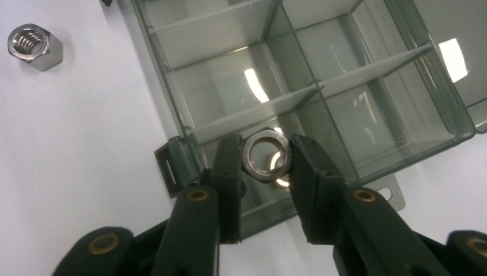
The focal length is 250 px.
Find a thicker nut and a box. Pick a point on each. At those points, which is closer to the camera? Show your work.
Thicker nut: pixel (35, 46), depth ≈ 14.3 cm
Box: pixel (253, 108), depth ≈ 10.9 cm
Depths: 10.9 < 14.3
Closer: box
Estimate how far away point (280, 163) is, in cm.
8.8
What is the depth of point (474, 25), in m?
0.175
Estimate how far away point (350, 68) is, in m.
0.161
